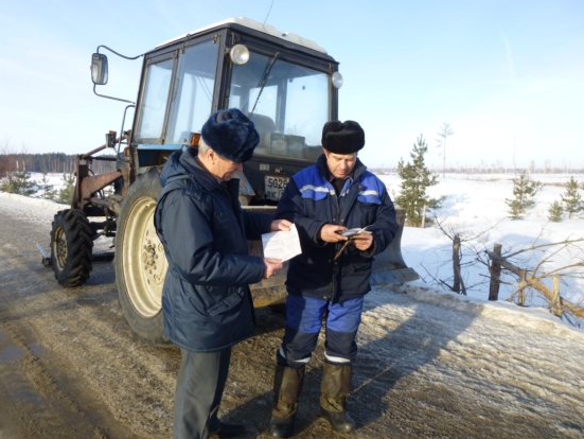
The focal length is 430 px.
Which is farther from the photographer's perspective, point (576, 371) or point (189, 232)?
point (576, 371)

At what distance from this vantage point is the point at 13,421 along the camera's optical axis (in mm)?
2451

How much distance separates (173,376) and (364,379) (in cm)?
135

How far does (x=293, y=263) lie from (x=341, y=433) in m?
0.99

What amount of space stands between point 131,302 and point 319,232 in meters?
2.16

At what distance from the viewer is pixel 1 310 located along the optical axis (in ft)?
14.2

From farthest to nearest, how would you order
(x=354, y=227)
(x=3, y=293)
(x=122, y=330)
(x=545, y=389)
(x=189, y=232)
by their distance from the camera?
(x=3, y=293)
(x=122, y=330)
(x=545, y=389)
(x=354, y=227)
(x=189, y=232)

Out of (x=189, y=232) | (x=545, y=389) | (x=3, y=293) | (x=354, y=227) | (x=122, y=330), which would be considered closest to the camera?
(x=189, y=232)

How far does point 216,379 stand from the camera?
6.67 ft

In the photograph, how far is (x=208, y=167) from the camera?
1.97 meters

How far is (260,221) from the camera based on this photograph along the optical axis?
2386 mm

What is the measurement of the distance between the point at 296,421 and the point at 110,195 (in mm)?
3910

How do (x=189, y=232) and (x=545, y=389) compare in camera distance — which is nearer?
(x=189, y=232)

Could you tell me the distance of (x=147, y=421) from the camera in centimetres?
246

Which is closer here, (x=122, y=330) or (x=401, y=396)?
(x=401, y=396)

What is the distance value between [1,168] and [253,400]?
111 ft

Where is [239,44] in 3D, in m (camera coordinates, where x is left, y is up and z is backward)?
(0.46, 1.51, -3.72)

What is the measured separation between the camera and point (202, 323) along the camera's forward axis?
6.18ft

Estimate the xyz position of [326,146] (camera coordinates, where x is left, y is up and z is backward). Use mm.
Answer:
(-194, 403, -2400)

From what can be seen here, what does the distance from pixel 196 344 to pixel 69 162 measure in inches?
3330

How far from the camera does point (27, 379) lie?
2944 millimetres

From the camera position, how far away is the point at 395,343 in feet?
12.3

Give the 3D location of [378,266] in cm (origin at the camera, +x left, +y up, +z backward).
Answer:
(-81, -44, -404)
